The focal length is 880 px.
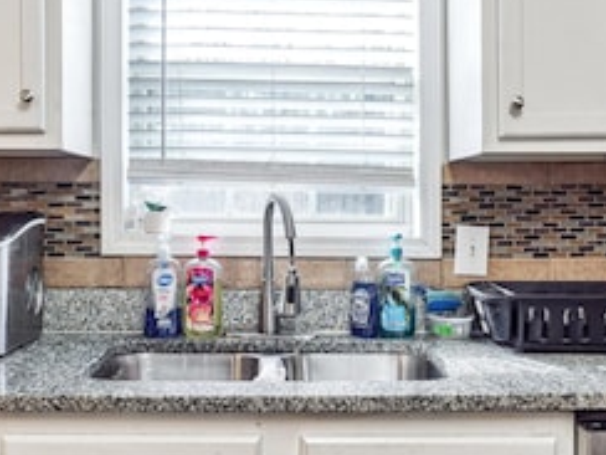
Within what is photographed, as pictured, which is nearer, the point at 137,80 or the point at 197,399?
the point at 197,399

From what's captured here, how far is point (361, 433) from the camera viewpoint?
1505 millimetres

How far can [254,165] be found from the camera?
2255 mm

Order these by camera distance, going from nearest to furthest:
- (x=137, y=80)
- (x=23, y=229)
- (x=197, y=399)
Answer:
(x=197, y=399) < (x=23, y=229) < (x=137, y=80)

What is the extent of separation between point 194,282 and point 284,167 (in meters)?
0.40

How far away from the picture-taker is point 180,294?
212 cm

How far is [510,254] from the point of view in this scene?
7.32 ft

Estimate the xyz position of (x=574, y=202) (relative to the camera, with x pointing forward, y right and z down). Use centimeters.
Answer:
(224, 69, -6)

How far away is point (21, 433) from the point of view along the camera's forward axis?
148 cm

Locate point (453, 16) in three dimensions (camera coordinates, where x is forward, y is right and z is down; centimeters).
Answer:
(216, 37, -52)

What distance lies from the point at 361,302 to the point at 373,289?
0.04m

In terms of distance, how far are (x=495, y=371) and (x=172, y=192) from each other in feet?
3.17

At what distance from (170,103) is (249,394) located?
1.00 m

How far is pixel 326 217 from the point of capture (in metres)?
2.25

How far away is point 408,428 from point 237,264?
0.83m

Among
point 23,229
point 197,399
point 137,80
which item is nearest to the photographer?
point 197,399

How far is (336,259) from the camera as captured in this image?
7.29ft

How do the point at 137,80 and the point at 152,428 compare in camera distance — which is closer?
the point at 152,428

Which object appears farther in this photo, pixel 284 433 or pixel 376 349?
pixel 376 349

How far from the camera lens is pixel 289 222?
2021mm

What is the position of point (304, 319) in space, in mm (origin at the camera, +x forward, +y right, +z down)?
(2157, 2, 227)

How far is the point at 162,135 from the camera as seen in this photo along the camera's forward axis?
224 cm

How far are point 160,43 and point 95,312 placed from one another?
699 mm
